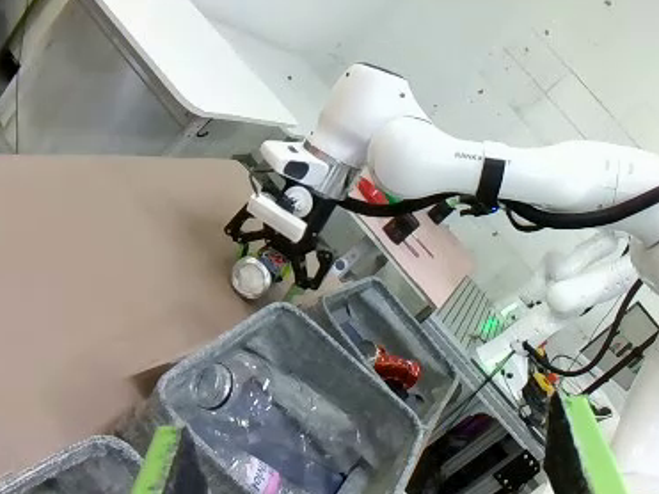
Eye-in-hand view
depth to the point at (343, 183)	2.8 ft
distance camera to the point at (224, 258)	2.9 ft
the point at (478, 438) depth	7.4 ft
estimated depth of the point at (214, 16)	8.0 ft
front-most of the point at (500, 39), the point at (123, 175)	the point at (123, 175)
depth at the point at (452, 61)	11.3 ft
3D dist the point at (500, 39) to the point at (123, 175)	9.7 ft
Distance (the point at (478, 438), the point at (224, 258))	5.5 ft
